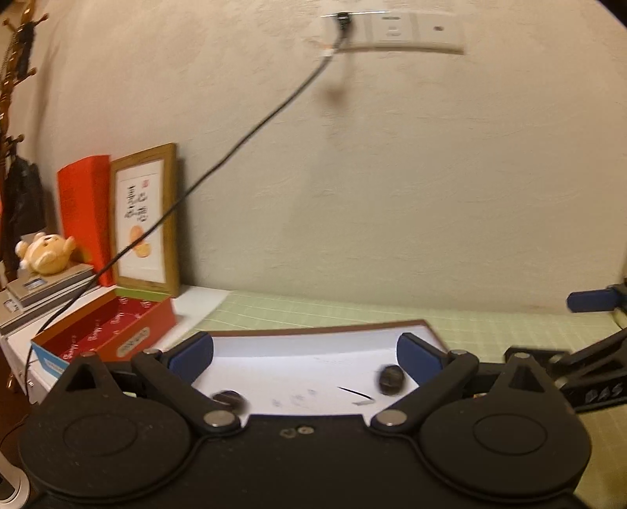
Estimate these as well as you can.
[INFO] 3D distance between the spot at pixel [264, 401] and the counter near [489, 329]: 390 mm
[INFO] the counter near [489, 329] camera distance: 431 mm
[INFO] the shallow white tray near [297, 345] depth value: 404 mm
[INFO] the spot at pixel [402, 358] range from camera: 132 mm
[INFO] direct distance the shallow white tray near [297, 345]–the spot at pixel [118, 64]: 918 mm
[INFO] distance camera to the spot at pixel [135, 57]: 550 mm
[INFO] closest between the spot at pixel [250, 181] and the spot at pixel [264, 401]: the spot at pixel [264, 401]
